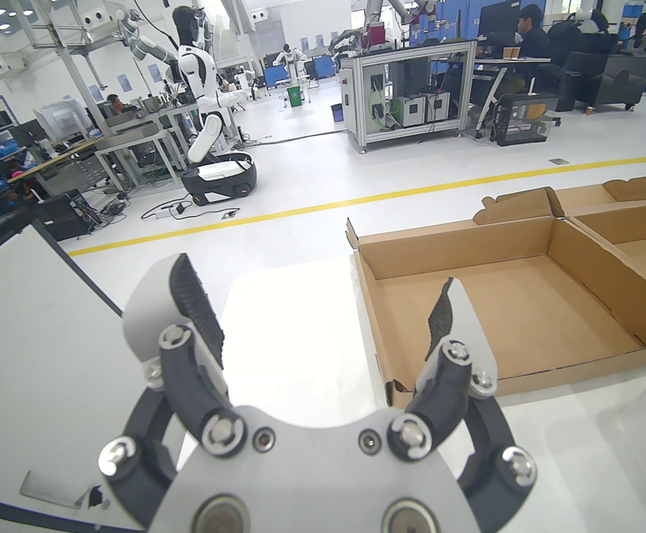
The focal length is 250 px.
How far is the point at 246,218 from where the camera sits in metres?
2.162

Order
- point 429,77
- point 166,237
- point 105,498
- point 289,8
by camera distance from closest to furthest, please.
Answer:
1. point 105,498
2. point 166,237
3. point 429,77
4. point 289,8

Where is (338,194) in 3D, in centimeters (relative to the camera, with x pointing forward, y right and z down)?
(220.6, 13.4, -63.7)

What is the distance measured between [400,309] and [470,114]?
3429 mm

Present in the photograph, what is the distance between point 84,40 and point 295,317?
5021mm

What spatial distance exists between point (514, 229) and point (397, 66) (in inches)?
124.46

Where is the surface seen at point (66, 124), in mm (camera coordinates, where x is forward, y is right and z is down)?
(2648, -3059, -1697)

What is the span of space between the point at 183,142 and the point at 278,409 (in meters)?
3.752

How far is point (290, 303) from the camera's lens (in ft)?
1.371

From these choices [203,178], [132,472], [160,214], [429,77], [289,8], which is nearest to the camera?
[132,472]

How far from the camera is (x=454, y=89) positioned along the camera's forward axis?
271.8 centimetres

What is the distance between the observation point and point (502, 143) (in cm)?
240.4

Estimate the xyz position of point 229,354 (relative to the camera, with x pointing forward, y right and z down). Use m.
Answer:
(0.358, -0.137, 0.129)

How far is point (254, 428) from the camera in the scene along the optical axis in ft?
0.199

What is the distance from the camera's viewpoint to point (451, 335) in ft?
0.290

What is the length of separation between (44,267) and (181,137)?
345.0 centimetres

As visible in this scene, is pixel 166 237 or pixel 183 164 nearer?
pixel 166 237

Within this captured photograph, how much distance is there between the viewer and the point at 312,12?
514.6 cm

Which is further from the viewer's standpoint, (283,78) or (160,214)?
(283,78)

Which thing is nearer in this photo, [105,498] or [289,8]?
[105,498]

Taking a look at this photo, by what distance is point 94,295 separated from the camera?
1.513ft

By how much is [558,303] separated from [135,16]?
4370mm

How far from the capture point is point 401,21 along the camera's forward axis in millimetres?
2783
